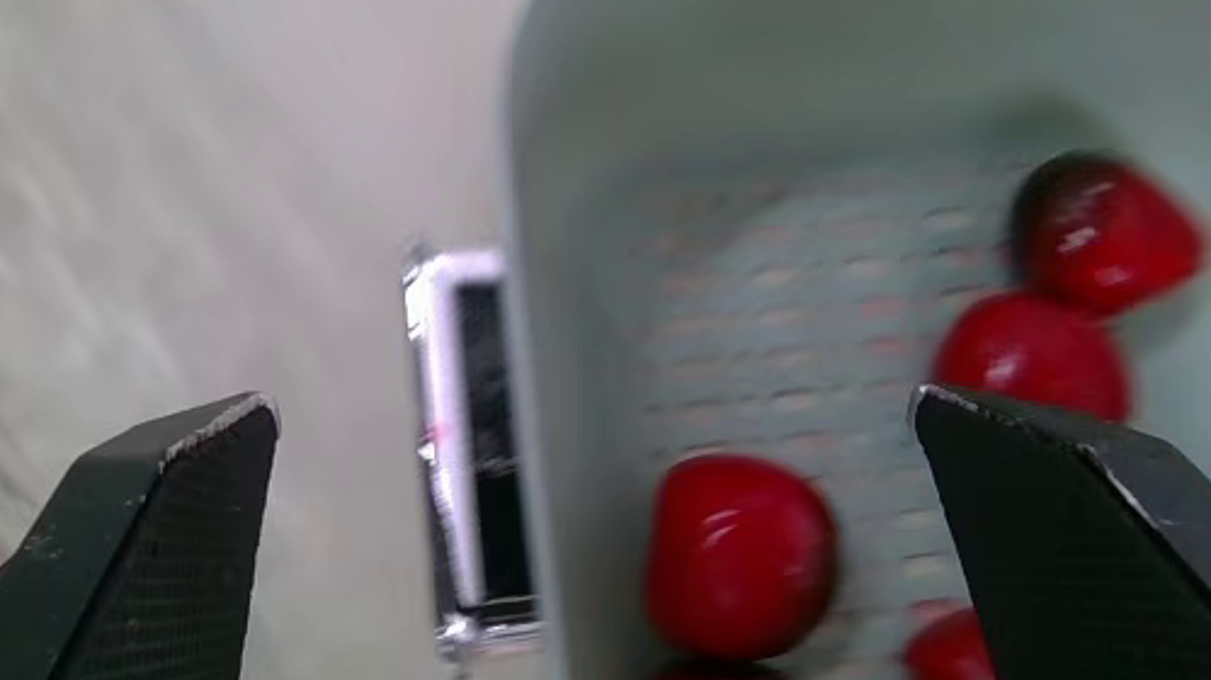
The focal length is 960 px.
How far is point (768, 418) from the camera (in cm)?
16.4
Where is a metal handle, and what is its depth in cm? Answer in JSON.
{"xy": [450, 416], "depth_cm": 11.0}
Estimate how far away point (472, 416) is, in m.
0.111
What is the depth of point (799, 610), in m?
0.152
